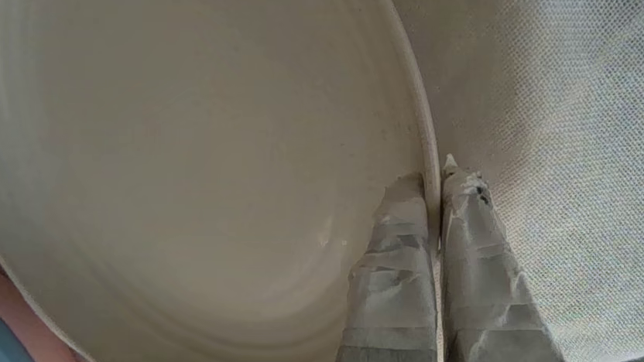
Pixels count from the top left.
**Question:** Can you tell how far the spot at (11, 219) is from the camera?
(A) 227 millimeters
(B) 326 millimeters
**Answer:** (A) 227 millimeters

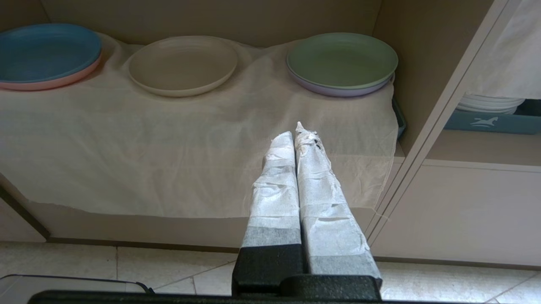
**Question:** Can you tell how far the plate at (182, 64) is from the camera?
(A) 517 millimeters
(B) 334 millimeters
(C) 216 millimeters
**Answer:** (A) 517 millimeters

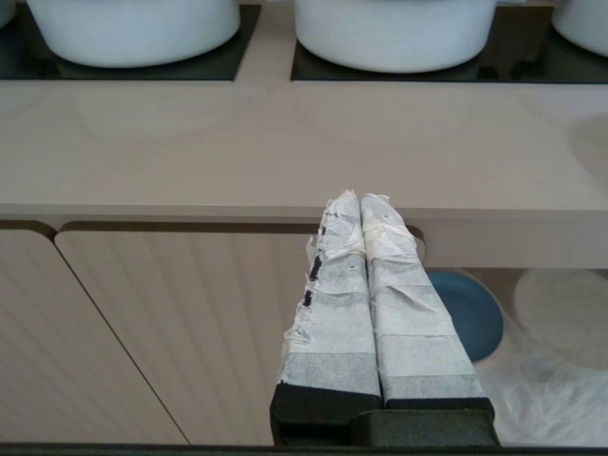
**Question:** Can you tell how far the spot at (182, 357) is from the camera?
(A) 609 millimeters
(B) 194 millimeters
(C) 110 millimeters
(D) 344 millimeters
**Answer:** (A) 609 millimeters

